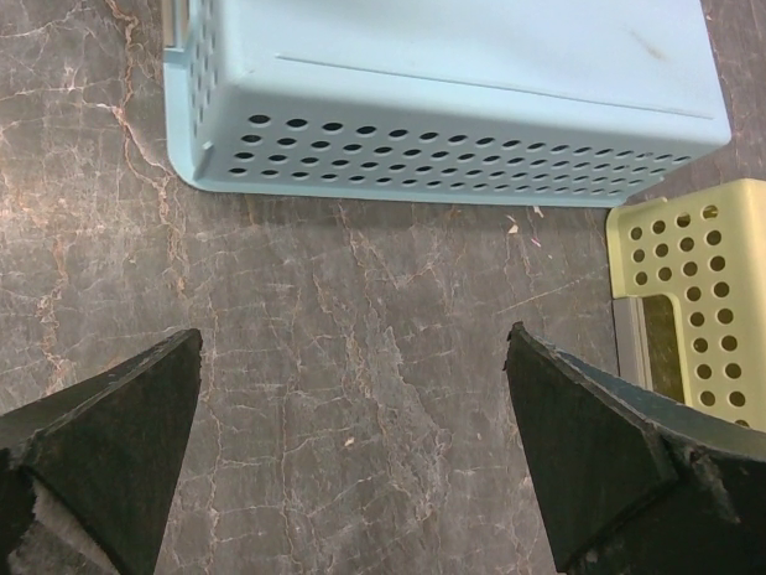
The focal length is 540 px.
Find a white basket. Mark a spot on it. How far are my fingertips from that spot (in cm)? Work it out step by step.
Where the fingertips would meet: at (352, 339), depth ≈ 15.0 cm
White basket: at (512, 92), depth ≈ 22.7 cm
Ahead = object depth − fingertip depth = 22.7 − 15.0 = 7.7 cm
Right of the fingertips ≈ 6.7 cm
Down from the fingertips ≈ -9.6 cm
Straight-line distance = √(ahead² + right² + down²) = √(7.7² + 6.7² + (-9.6)²) = 14.0 cm
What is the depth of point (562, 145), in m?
0.258
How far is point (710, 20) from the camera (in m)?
0.444
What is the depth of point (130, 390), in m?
0.103
